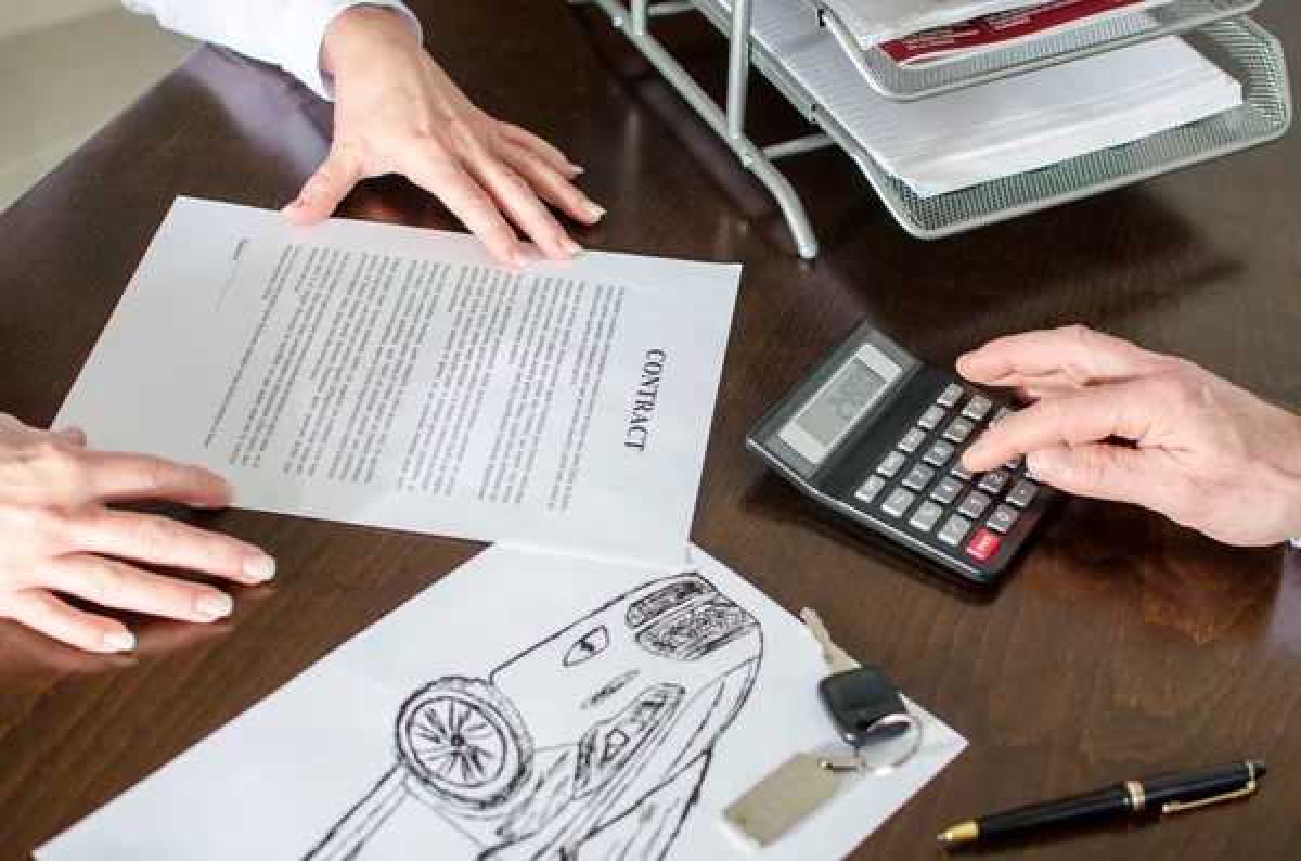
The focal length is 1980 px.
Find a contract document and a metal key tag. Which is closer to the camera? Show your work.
Contract document: at (415, 380), depth ≈ 94.7 cm
Metal key tag: at (781, 799), depth ≈ 78.6 cm
Comparison: 78.6 < 94.7
Closer to the camera: metal key tag
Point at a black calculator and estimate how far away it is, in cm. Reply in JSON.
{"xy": [903, 456], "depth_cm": 90.5}
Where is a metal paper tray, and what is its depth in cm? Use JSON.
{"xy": [1117, 161], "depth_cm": 103.6}
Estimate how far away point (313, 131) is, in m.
1.097
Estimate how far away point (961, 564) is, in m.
0.866
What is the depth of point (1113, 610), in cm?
86.4
